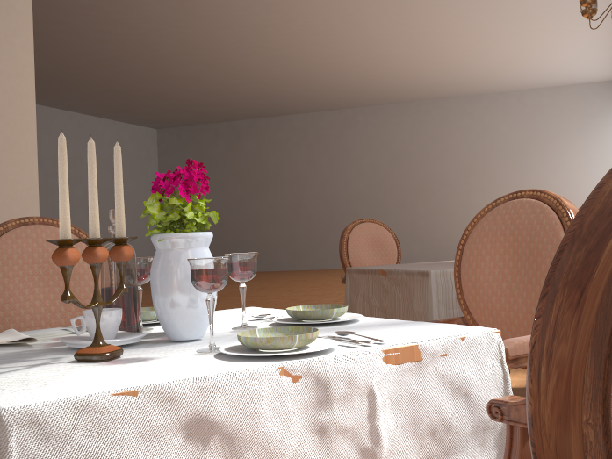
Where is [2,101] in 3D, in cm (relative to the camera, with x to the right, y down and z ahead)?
(-206, -87, 527)

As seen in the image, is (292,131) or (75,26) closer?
(75,26)

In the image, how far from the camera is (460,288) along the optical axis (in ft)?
6.54

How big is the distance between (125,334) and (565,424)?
3.02 ft

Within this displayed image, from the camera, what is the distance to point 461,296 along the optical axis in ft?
6.54

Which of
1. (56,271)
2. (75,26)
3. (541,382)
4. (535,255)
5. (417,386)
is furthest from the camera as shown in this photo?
(75,26)

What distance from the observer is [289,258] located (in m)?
20.0

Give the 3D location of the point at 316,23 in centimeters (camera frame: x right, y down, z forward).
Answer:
(16, -306, 1146)

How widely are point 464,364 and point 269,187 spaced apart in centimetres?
1908

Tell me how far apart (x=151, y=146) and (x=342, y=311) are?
66.6ft

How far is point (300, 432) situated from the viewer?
103 centimetres

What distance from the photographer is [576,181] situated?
17.5 m

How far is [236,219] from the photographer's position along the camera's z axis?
809 inches

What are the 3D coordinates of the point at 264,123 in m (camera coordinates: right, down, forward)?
(-1.08, -2.77, 20.24)

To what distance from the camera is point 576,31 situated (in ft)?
41.5

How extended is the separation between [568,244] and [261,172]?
19.9m

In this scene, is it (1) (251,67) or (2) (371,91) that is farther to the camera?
(2) (371,91)

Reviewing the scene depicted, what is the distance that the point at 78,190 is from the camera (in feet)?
59.5

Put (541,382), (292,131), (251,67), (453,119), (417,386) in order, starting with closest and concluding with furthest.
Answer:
(541,382) < (417,386) < (251,67) < (453,119) < (292,131)

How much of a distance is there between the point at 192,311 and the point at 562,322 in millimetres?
832

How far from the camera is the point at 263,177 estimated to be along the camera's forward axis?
20.3 metres

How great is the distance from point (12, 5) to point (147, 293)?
336 inches

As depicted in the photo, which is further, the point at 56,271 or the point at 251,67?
the point at 251,67
